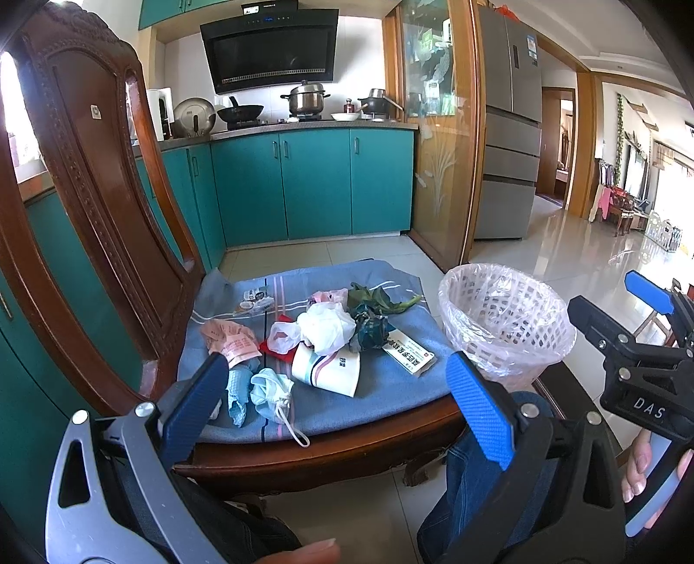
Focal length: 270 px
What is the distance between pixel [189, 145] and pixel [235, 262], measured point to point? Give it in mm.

Around 775 mm.

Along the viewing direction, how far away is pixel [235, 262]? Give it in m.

Around 1.580 m.

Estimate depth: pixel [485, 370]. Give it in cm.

Around 33.8 cm.

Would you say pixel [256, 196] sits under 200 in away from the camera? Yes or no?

Yes.

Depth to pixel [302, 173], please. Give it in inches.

Around 59.9 in.

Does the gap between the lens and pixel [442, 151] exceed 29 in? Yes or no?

Yes.

